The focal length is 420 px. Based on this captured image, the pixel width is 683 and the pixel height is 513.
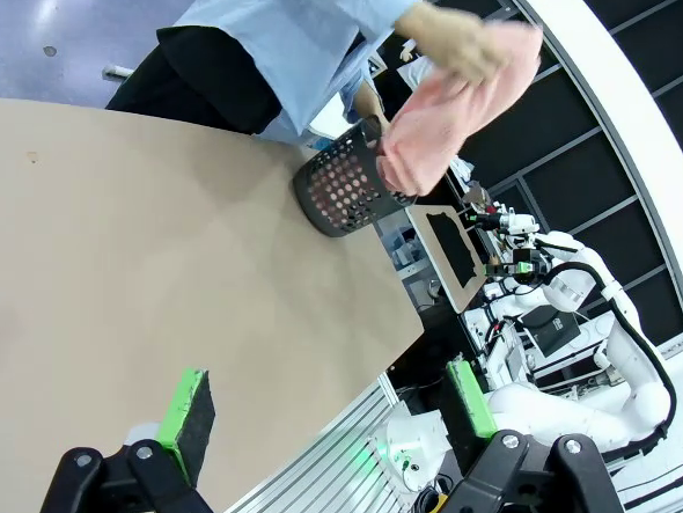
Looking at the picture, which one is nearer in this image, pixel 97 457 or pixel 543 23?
pixel 97 457

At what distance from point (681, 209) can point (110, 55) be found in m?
5.407

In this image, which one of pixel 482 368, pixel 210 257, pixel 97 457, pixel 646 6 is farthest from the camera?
pixel 646 6

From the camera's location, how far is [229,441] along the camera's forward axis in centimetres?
48.6

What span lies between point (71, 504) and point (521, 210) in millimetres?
5221

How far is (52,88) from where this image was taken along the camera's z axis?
1441 millimetres

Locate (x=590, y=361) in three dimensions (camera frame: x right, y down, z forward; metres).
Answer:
(3.020, 1.260, 4.339)

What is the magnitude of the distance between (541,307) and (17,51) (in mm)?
2853

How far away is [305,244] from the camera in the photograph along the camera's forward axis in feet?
2.831

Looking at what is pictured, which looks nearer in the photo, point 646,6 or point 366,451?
point 366,451

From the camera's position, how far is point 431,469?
3.217 ft

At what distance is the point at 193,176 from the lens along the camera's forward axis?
2.183 feet

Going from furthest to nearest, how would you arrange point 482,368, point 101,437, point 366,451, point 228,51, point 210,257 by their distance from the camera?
point 482,368 → point 366,451 → point 228,51 → point 210,257 → point 101,437

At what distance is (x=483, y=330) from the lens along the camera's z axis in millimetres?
2061

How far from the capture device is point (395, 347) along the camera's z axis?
0.986 metres

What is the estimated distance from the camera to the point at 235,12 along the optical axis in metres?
0.617

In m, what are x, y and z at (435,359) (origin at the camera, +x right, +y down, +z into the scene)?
(0.501, 0.543, 2.137)

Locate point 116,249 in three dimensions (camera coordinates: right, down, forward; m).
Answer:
(-0.284, -0.009, 0.477)

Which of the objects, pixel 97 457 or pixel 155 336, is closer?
pixel 97 457

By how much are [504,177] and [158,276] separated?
4.916 m

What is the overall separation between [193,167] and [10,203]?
0.344 meters

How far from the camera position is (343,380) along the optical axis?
75.3 cm

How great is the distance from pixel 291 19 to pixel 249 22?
0.076 metres
